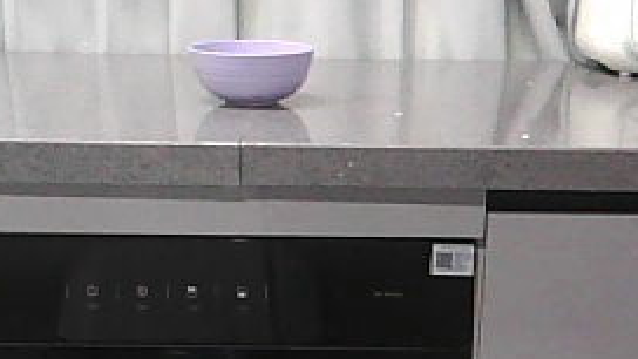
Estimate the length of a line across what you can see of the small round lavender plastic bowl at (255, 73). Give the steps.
Actual span: about 11.1 cm
Endpoints: (198, 73), (306, 73)
Apparent span = 306 - 198 = 108 px
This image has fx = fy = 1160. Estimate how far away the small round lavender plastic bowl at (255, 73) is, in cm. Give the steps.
Distance from the camera = focal length * actual span / apparent span = 1160 * 11.1 / 108 = 119.2 cm
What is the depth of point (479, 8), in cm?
161.2
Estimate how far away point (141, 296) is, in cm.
109.7
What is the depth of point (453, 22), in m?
1.626
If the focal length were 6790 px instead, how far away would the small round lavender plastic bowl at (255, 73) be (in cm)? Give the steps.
Distance from the camera = focal length * actual span / apparent span = 6790 * 11.1 / 108 = 697.9 cm
